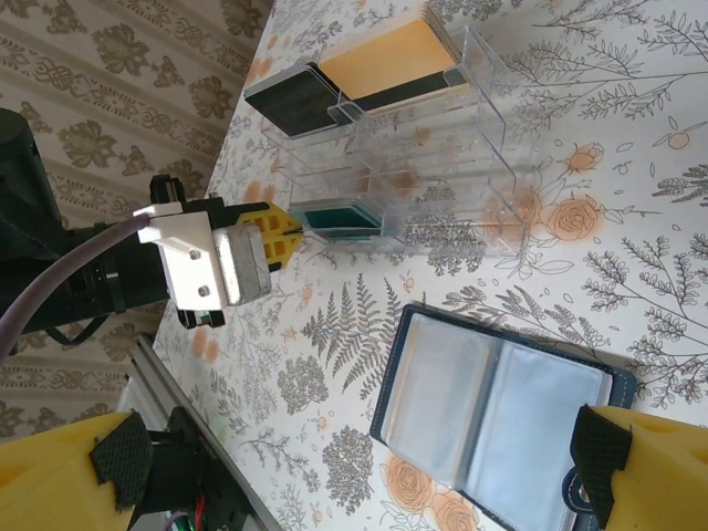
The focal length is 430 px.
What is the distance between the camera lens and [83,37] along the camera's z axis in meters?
0.571

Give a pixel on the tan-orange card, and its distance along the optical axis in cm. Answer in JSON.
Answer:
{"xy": [387, 53], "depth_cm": 24.5}

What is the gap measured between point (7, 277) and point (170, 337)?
1.363 feet

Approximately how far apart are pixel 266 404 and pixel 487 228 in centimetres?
27.7

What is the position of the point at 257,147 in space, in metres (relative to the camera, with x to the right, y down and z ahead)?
(-0.133, -0.156, 0.573)

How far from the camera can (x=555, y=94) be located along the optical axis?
28.6 centimetres

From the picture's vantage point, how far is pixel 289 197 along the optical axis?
48.7cm

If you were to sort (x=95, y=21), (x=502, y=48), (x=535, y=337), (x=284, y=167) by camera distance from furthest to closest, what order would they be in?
1. (x=95, y=21)
2. (x=284, y=167)
3. (x=502, y=48)
4. (x=535, y=337)

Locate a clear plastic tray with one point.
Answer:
(487,123)

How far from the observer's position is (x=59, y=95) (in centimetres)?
57.0

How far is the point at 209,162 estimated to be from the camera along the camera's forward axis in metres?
0.719

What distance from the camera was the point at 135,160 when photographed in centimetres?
64.7

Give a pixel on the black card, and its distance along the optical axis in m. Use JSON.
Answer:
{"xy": [290, 99], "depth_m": 0.319}

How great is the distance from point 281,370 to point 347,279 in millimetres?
118

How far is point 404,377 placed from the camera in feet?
0.997

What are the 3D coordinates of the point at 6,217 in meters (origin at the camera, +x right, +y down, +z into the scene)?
(-0.167, -0.023, 0.204)

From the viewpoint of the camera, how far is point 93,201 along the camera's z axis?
626 mm

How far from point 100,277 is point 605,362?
11.48 inches

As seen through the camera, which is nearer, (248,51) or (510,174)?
(510,174)
